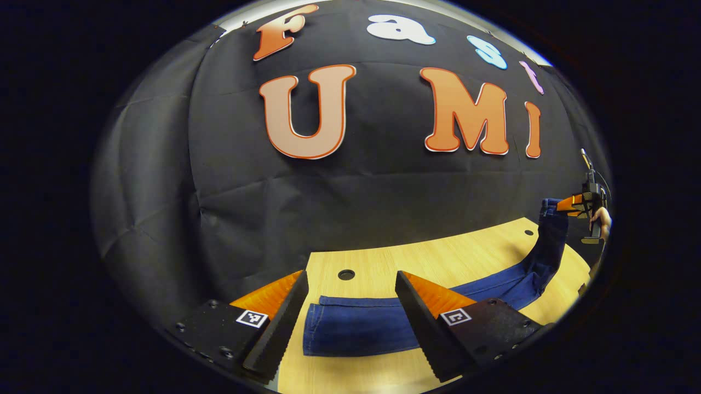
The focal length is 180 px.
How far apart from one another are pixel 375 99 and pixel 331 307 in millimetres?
642

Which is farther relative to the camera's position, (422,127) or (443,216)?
(443,216)

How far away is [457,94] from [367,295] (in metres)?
0.720

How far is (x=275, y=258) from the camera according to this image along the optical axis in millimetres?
596

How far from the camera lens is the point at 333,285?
48.7 centimetres

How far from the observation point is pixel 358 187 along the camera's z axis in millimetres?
532

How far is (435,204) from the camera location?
562mm

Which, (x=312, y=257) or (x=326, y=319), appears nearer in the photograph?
(x=326, y=319)

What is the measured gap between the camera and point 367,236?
0.628 meters

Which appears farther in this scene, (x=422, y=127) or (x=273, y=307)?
(x=422, y=127)

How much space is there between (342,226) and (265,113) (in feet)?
1.618

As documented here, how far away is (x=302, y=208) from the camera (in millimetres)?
561

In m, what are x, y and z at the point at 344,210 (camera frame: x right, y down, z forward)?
(-0.019, 0.039, 0.570)

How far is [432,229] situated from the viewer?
0.620 m

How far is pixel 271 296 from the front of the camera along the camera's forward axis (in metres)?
0.095

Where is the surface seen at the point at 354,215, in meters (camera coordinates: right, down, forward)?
(0.013, 0.060, 0.582)

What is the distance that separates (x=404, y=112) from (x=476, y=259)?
61.0 cm
